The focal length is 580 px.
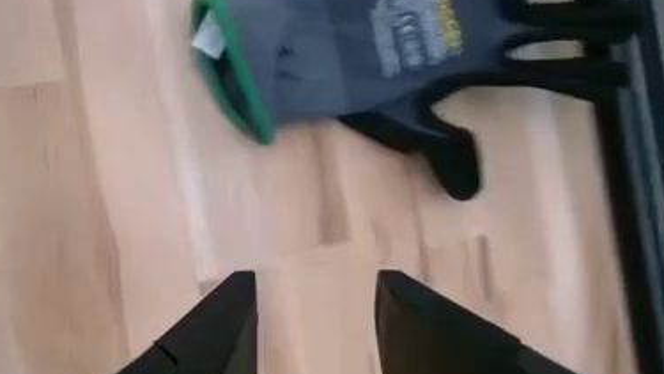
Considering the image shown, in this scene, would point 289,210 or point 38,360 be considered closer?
point 38,360

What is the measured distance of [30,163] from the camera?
0.828 ft

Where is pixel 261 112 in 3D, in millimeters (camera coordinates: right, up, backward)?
(-34, 35, -272)

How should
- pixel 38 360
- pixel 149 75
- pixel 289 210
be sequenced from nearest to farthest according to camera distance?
pixel 38 360, pixel 149 75, pixel 289 210

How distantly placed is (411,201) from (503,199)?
0.064 metres

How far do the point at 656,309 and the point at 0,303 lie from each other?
390 millimetres

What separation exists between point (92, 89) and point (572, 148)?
29.5 centimetres

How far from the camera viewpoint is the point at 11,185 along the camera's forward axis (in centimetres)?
24.8

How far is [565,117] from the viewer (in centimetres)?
38.7

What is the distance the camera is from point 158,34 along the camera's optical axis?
0.281m

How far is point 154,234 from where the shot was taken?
0.902ft

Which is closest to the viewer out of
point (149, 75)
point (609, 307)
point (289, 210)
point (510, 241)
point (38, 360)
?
point (38, 360)

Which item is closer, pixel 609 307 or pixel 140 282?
pixel 140 282

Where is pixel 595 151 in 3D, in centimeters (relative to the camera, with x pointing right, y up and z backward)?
(16.9, 2.3, -39.6)

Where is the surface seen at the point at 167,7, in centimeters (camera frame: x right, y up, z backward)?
(-8.3, 9.0, -28.3)

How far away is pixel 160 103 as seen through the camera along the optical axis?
0.916ft

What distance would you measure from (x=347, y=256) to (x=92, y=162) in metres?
0.143

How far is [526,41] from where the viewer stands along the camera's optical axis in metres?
0.319

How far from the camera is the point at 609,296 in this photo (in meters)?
0.395

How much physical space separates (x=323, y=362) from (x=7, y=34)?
227 millimetres

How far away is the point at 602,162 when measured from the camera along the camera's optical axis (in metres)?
0.398

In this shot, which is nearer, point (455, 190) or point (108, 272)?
point (108, 272)

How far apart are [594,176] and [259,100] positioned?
0.239 metres
